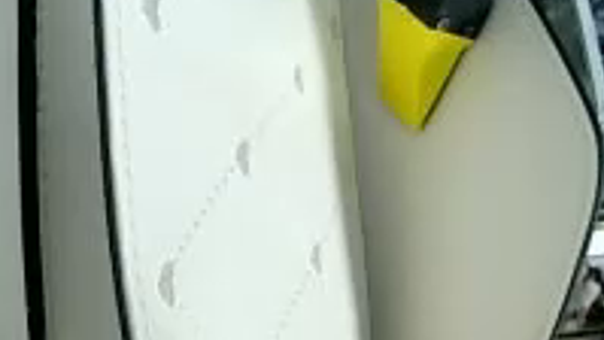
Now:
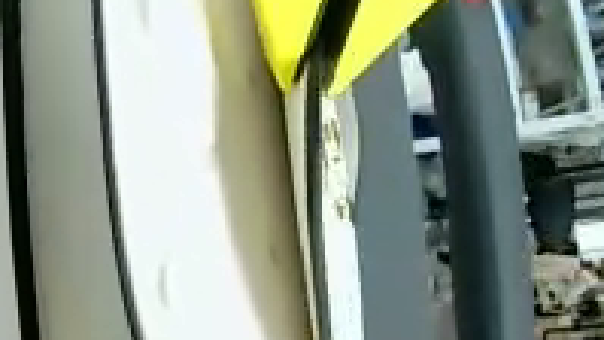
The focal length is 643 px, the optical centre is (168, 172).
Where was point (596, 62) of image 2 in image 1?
out of view
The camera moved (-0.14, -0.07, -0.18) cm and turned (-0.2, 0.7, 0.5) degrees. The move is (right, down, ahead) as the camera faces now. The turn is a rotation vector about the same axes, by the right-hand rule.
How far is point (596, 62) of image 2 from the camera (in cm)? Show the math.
In image 1: out of view, so can't triangulate
Estimated depth ≈ 214.8 cm
